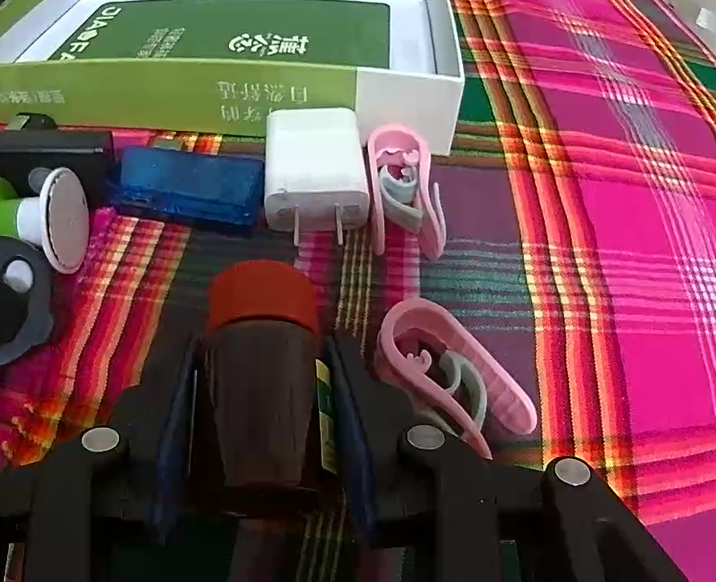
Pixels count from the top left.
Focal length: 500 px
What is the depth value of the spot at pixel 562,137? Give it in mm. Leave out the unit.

195

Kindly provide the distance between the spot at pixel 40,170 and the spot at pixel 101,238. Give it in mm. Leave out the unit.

32

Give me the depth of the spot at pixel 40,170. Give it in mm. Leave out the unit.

137

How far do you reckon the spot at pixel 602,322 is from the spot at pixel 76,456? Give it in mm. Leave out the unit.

148

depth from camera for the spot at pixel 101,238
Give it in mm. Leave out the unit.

151

